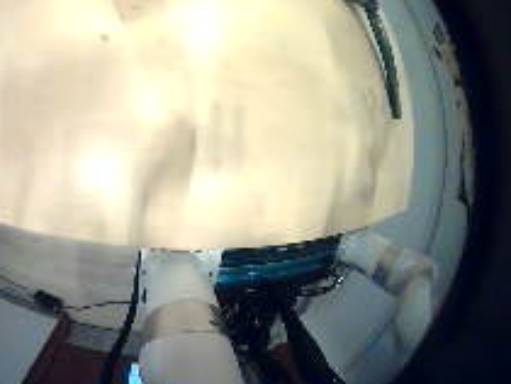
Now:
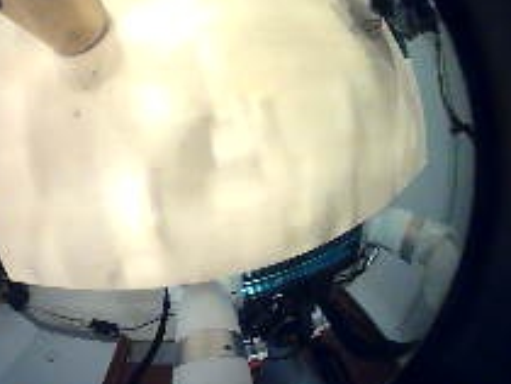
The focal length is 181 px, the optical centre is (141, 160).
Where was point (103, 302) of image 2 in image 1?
[53, 274]
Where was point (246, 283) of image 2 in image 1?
[222, 269]
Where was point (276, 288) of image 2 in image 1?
[248, 281]
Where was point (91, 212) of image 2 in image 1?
[86, 140]
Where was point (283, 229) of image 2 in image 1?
[276, 210]
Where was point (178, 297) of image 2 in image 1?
[153, 266]
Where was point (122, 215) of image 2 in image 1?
[121, 150]
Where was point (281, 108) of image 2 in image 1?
[295, 93]
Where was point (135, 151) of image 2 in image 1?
[154, 87]
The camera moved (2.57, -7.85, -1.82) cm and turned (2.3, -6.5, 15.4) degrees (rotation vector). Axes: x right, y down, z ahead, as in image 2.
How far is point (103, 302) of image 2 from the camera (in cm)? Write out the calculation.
Match in image 1: (53, 274)
Lens distortion: too large to triangulate
Depth ≈ 102.4 cm
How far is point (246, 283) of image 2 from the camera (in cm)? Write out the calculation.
Match in image 1: (222, 269)
Lens distortion: too large to triangulate
Depth ≈ 28.1 cm
